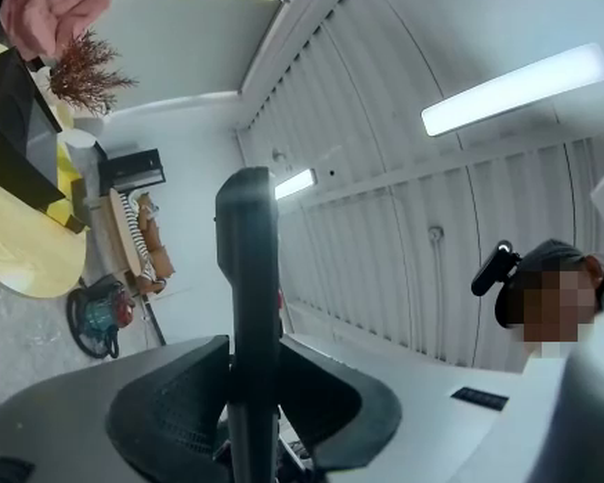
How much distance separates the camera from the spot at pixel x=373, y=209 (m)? 2.245m
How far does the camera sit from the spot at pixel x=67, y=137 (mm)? 976mm
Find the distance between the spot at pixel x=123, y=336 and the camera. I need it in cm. 171.3cm
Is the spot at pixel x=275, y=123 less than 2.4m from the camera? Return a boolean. false
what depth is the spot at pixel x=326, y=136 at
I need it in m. 2.411m
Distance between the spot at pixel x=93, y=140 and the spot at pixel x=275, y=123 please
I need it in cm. 264.6cm
